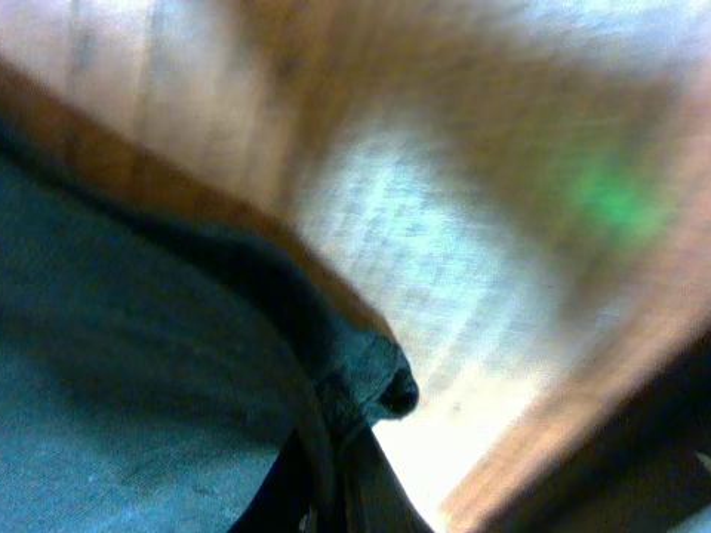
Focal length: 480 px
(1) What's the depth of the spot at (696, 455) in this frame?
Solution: Estimated at 0.081 metres.
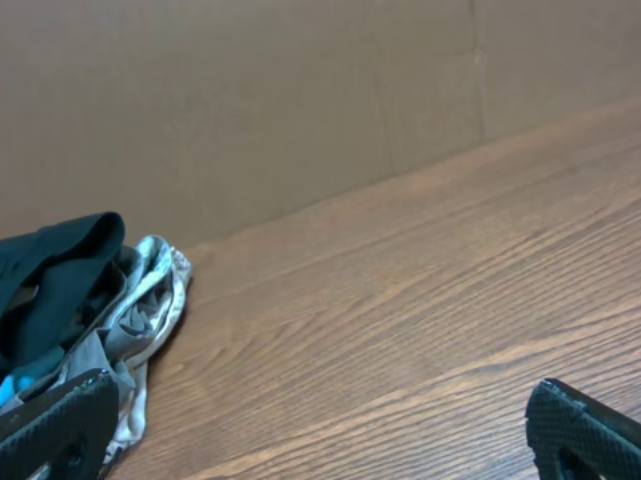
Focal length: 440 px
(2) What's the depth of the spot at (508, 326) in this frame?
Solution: Estimated at 0.330 metres.
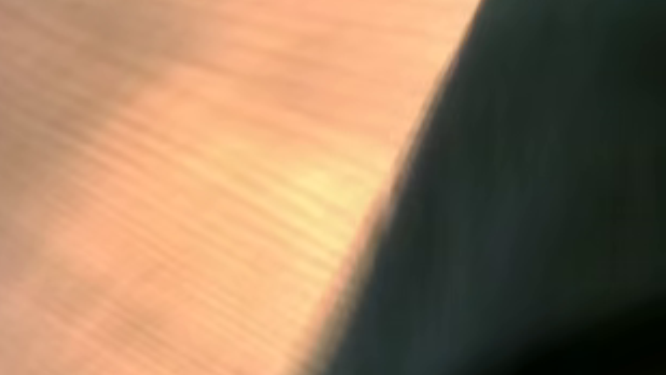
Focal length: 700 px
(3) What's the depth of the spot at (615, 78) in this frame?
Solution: Estimated at 0.134 metres.
